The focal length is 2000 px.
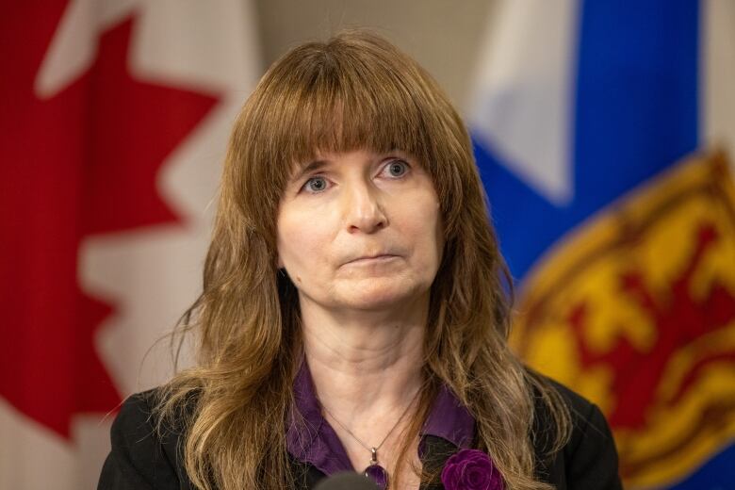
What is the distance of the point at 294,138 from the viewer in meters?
2.88

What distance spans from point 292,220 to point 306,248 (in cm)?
5

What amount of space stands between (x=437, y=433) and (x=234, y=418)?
319 millimetres

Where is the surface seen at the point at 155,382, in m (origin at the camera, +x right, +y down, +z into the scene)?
(-0.49, 0.31, 4.59)

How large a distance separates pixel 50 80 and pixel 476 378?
1.83 m

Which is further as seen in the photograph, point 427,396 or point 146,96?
point 146,96

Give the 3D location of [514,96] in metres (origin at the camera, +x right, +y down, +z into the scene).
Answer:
(0.40, -0.40, 5.45)

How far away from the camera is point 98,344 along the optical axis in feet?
16.2

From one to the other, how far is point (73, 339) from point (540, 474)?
1.91 metres

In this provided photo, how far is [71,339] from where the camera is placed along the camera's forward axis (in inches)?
188

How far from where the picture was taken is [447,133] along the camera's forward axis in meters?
3.01

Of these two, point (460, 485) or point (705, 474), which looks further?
point (705, 474)

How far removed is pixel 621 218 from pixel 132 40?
1371mm

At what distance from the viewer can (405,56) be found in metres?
3.06

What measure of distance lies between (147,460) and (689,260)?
257cm

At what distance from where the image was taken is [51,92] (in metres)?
4.72

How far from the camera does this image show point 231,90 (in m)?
5.21

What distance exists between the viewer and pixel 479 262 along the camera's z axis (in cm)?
333

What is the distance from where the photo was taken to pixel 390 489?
299cm

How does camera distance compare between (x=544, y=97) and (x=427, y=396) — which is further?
(x=544, y=97)

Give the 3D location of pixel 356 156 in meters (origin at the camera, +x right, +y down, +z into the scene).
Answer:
(-0.02, -0.13, 2.87)
